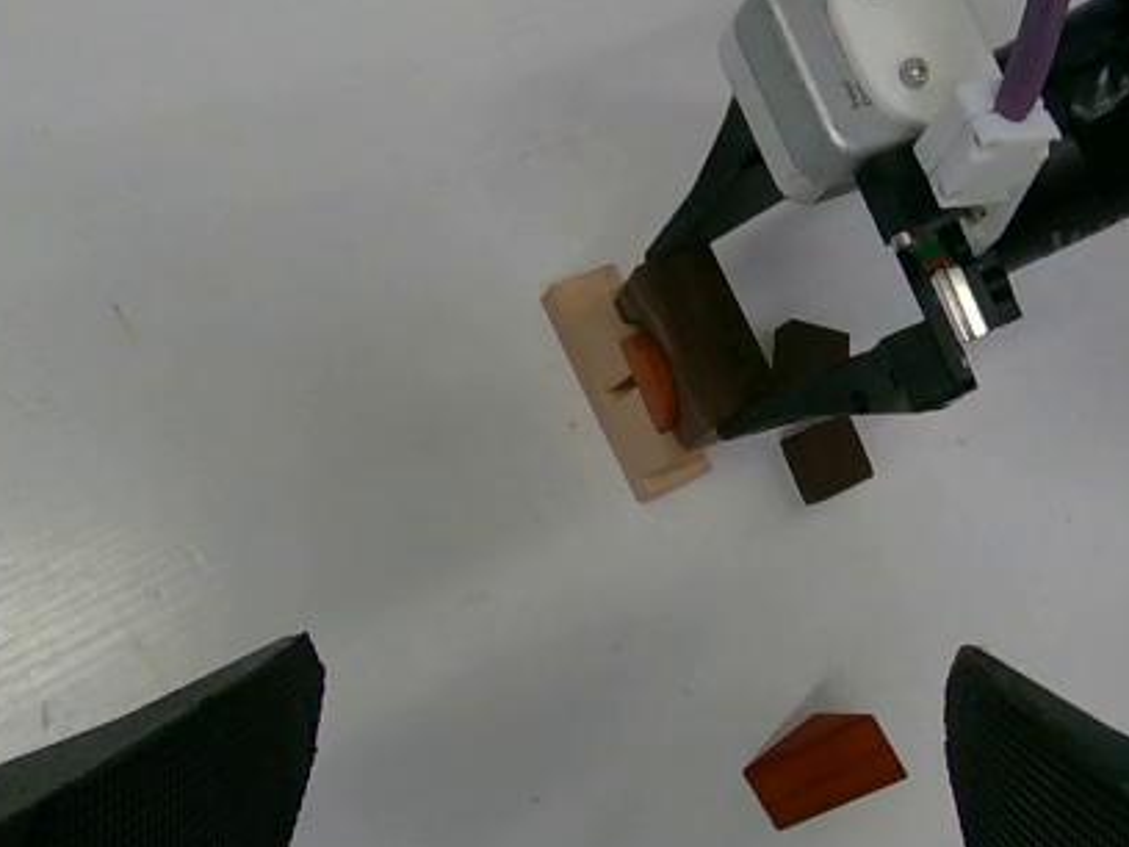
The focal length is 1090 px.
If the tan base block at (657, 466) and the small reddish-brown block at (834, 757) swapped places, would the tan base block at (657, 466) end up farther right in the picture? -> yes
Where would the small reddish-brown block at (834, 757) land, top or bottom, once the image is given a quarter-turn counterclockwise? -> top
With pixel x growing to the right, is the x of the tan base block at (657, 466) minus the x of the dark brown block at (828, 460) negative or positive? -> negative
